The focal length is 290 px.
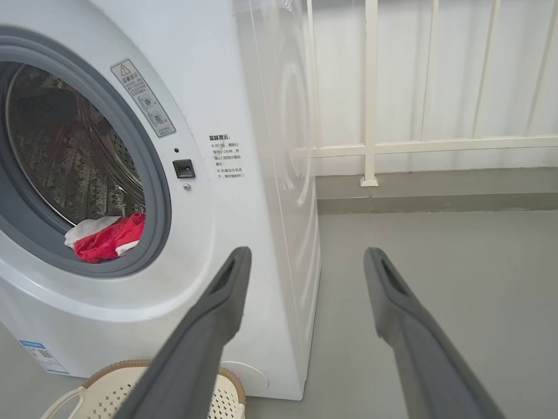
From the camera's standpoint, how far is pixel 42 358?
607mm

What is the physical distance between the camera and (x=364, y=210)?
3.876 feet

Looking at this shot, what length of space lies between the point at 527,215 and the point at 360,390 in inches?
38.06

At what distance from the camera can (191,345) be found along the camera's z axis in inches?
2.66

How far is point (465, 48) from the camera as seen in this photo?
106.8 centimetres

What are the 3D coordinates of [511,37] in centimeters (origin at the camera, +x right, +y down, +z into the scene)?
(84.7, -63.1, 99.5)

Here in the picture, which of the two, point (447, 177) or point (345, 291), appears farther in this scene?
point (447, 177)

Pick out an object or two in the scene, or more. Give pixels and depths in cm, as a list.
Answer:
- white railing (449, 143): 112.3 cm

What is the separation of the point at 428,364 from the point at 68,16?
0.402m

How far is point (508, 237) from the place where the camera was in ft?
2.913

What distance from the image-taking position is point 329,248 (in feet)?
3.221

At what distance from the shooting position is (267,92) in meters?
0.331

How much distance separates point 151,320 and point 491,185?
126.9cm

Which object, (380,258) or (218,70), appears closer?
(380,258)

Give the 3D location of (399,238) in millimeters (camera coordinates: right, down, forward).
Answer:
(425, 101, 980)

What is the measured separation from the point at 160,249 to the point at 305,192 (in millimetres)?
278

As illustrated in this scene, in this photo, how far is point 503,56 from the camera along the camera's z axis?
40.39 inches

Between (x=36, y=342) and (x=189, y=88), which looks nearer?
(x=189, y=88)
